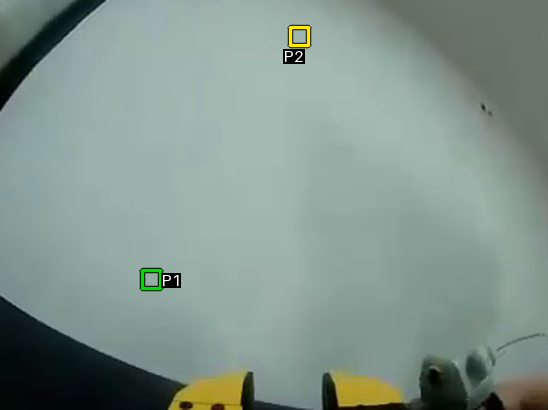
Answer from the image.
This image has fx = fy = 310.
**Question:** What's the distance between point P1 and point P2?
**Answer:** Approx. 86.9 cm.

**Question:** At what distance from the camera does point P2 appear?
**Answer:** Approx. 93.9 cm.

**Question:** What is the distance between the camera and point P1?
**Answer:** Approx. 55.8 cm.

